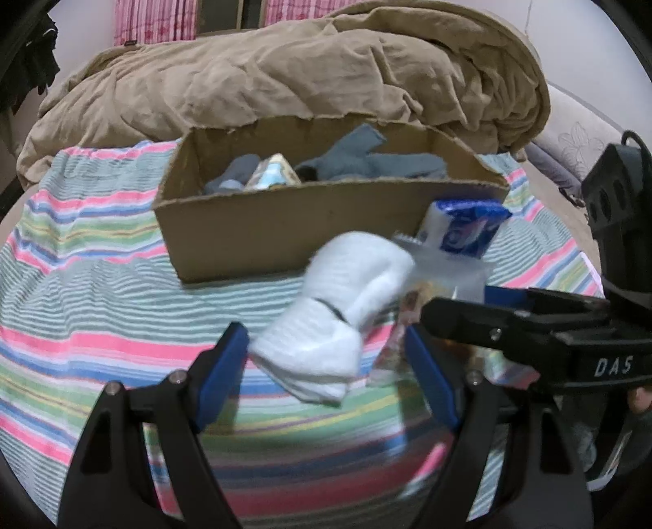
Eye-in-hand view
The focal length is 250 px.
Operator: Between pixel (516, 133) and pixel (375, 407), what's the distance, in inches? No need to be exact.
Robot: 27
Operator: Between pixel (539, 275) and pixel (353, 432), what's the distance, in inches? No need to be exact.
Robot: 10
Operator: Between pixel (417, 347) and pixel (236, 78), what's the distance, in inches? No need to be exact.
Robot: 15
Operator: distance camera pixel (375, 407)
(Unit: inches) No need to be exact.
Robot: 4
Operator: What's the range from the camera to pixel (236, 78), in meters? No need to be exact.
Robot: 0.27
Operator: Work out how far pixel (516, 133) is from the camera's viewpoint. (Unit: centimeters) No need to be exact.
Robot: 42
